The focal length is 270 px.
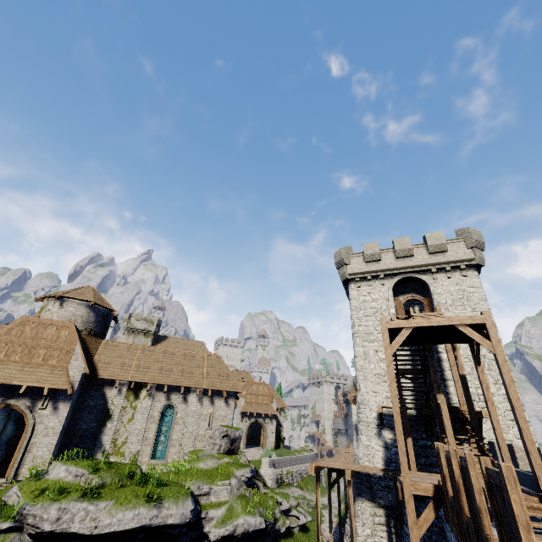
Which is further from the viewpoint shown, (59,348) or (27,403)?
(59,348)

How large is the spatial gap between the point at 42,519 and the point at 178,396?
39.4 ft

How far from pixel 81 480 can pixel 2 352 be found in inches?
416

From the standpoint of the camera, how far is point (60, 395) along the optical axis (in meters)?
17.5

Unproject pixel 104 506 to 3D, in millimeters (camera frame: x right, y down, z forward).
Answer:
(-7287, 10328, 11867)

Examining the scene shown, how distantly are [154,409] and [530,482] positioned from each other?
22663 mm

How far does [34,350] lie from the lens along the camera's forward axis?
18016mm

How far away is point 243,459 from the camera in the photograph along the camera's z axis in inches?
805

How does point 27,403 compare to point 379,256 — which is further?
point 379,256

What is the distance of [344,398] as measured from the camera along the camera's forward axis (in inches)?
2724

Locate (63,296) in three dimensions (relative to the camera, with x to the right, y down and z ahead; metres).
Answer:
(-17.31, 2.15, 22.56)

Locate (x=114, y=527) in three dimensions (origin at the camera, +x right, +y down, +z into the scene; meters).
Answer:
(-6.63, 10.86, 11.49)

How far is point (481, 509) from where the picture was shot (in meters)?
4.54

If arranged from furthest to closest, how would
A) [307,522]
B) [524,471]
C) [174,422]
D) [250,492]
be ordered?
[307,522], [174,422], [250,492], [524,471]

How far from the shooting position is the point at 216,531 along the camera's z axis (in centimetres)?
1439

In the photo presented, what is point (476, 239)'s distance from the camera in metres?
21.5

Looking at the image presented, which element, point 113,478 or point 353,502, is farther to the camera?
point 353,502

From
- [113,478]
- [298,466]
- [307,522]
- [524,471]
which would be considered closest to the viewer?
[524,471]

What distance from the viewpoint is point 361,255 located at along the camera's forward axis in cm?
2491

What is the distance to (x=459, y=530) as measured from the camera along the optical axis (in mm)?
6492

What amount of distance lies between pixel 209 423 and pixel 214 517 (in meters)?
8.32

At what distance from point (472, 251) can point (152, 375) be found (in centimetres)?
2786

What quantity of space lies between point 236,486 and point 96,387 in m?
12.7
